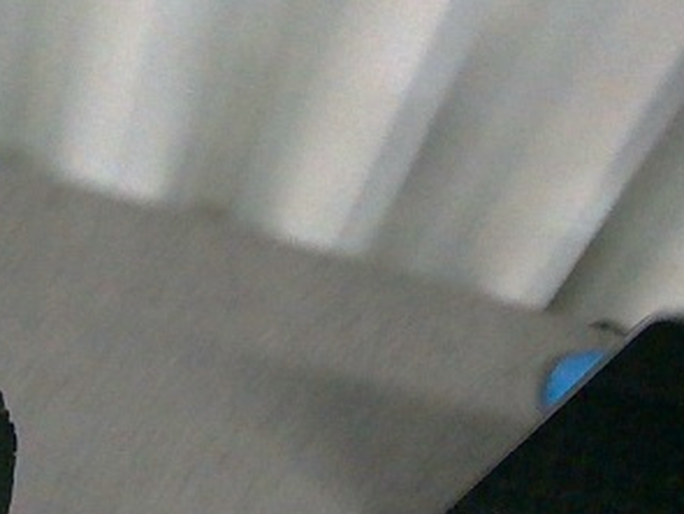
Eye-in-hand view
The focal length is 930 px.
Range to the point at [191, 369]?

48.9cm

Which object has the greater depth, the point at [277, 438] or the point at [425, 373]?

the point at [425, 373]

Tell me which of the point at [147, 311] and the point at [453, 341] sits nearer to the lens.

the point at [147, 311]

